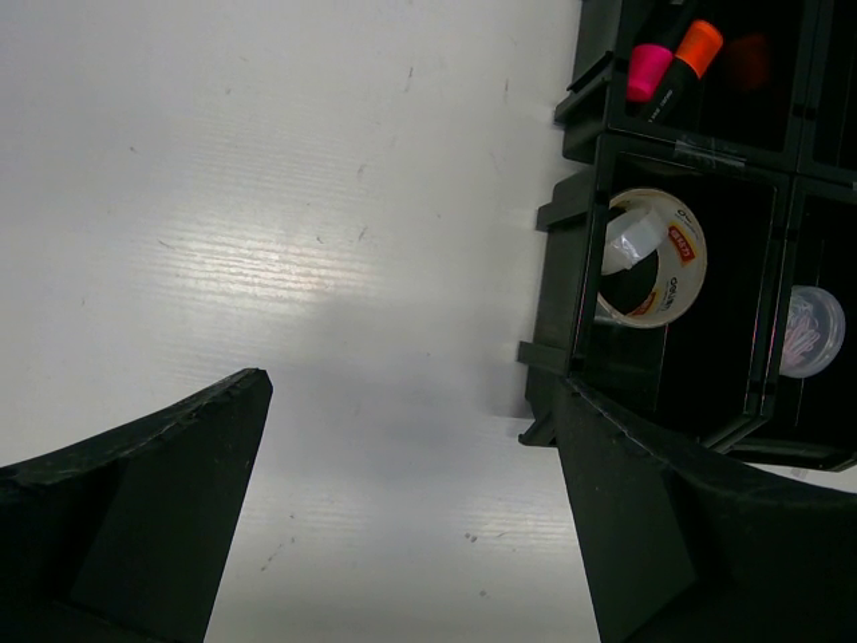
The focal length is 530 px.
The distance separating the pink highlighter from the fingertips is 33.7 centimetres.
